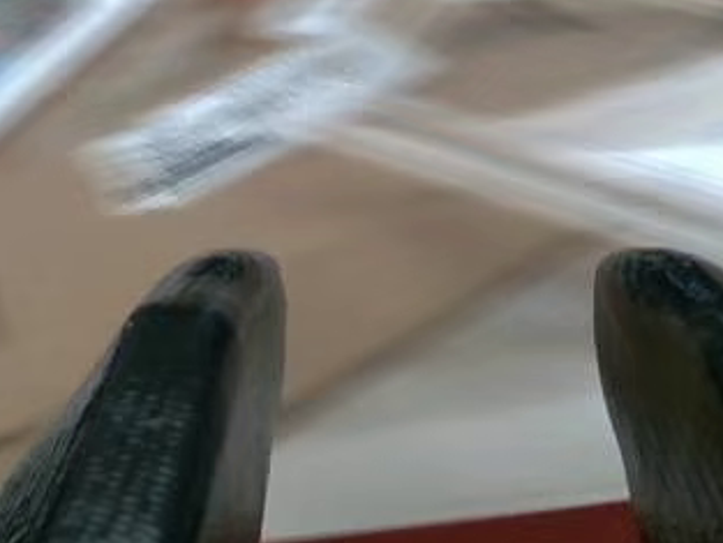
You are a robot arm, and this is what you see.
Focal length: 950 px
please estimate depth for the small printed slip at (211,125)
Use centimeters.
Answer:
Somewhere near 30.0 cm.
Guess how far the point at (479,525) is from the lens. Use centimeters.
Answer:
19.1 cm or so.
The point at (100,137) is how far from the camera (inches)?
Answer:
The point at (100,137) sits about 12.6 in away.
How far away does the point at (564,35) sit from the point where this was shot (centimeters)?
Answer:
The point at (564,35) sits about 29.1 cm away.
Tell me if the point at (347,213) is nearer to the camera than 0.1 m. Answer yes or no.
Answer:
No.
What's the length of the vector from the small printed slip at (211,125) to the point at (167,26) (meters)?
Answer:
roughly 0.110 m
